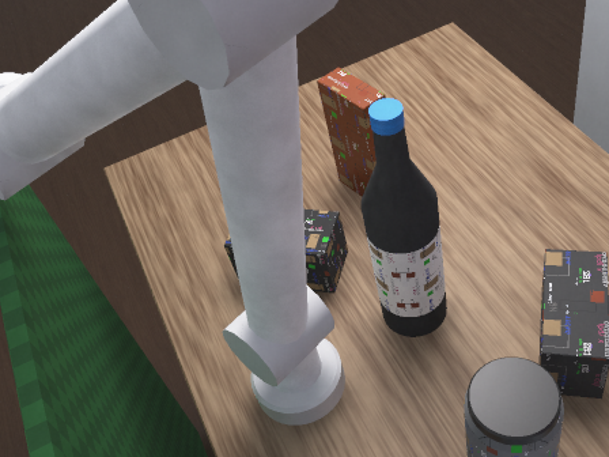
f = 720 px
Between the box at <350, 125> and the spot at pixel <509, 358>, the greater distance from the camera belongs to the box at <350, 125>.
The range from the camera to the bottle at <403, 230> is 26.9 in.
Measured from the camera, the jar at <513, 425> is 23.6 in away.
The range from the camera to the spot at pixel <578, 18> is 97.9 in.
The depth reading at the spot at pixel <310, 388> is 30.0 in.
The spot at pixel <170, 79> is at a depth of 16.9 in.
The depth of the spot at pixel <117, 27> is 16.4 in.
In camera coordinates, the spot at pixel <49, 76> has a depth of 19.6 in.
